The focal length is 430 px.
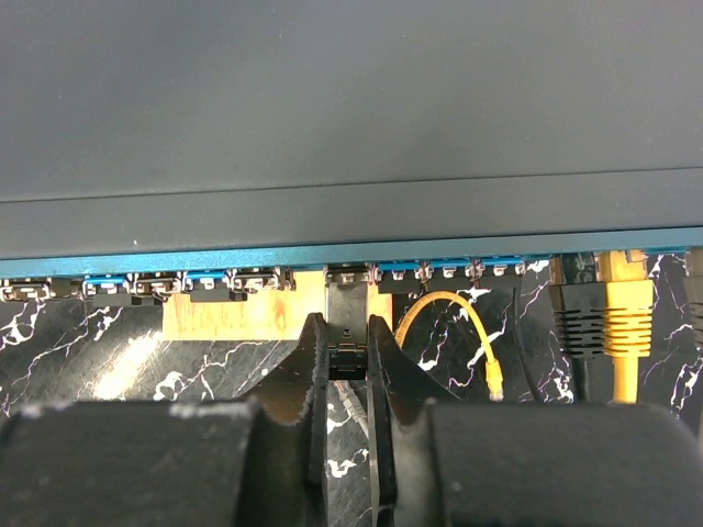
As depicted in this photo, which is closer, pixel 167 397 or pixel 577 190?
pixel 577 190

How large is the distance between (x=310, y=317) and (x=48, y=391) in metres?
0.414

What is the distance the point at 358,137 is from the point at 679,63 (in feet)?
0.300

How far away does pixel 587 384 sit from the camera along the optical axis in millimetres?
125

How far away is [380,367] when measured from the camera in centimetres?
9.7

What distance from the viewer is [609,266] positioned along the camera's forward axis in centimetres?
12.5

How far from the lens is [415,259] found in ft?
0.382

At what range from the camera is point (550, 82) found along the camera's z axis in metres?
0.118

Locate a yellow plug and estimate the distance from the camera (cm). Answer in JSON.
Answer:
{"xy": [621, 318], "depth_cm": 12.4}

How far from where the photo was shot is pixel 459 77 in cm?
11.8

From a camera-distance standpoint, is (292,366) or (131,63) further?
(131,63)

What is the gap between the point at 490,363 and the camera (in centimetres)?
41.4

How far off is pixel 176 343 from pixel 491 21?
40.1 centimetres

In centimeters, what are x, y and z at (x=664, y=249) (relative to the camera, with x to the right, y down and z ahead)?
(8.6, -0.5, 11.9)

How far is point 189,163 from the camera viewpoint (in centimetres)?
11.7

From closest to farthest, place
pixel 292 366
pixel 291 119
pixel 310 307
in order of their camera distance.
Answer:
pixel 292 366, pixel 291 119, pixel 310 307

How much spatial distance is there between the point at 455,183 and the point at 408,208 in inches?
0.56

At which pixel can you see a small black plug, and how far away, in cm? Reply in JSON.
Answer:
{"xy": [348, 302], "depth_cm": 13.6}

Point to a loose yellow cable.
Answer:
(477, 322)

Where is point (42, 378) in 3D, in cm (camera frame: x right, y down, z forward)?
(-31.0, 10.9, 41.9)
